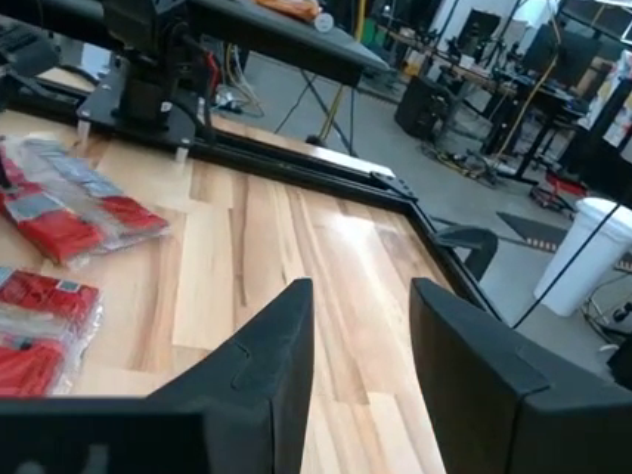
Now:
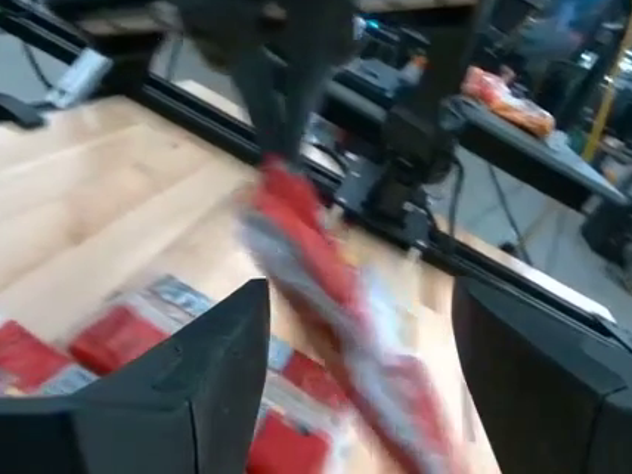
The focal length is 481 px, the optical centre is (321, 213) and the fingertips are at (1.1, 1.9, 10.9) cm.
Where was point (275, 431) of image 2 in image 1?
out of view
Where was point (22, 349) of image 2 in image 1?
out of view
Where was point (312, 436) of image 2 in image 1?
[34, 348]
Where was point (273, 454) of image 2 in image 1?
out of view
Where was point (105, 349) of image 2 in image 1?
out of view
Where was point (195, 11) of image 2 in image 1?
out of view
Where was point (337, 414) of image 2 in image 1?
[76, 321]
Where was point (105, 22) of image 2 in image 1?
out of view
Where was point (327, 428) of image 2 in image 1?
[57, 336]
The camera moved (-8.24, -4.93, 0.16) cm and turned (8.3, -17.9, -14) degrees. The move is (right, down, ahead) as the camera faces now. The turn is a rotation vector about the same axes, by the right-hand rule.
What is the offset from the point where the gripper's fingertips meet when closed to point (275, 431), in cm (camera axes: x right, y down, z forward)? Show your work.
Same point in image 1: out of view, so can't triangulate
Estimated depth ≈ 27.2 cm
Right of the camera = (x - centre x) · depth / focal length = (275 - 321) · 27.2 / 481 = -2.6 cm
Down from the camera = (y - centre y) · depth / focal length = (431 - 213) · 27.2 / 481 = 12.3 cm
From the fingertips = (right, down, depth) - fingertips = (-2.6, 12.3, 27.2) - (1.1, 1.9, 10.9) = (-3.7, 10.4, 16.3) cm
Between the fingers? no
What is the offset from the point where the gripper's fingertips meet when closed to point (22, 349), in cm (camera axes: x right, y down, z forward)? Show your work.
Same point in image 1: out of view, so can't triangulate
Estimated depth ≈ 24.6 cm
Right of the camera = (x - centre x) · depth / focal length = (22 - 321) · 24.6 / 481 = -15.3 cm
Down from the camera = (y - centre y) · depth / focal length = (349 - 213) · 24.6 / 481 = 7.0 cm
From the fingertips = (right, down, depth) - fingertips = (-15.3, 7.0, 24.6) - (1.1, 1.9, 10.9) = (-16.4, 5.1, 13.7) cm
Between the fingers? no
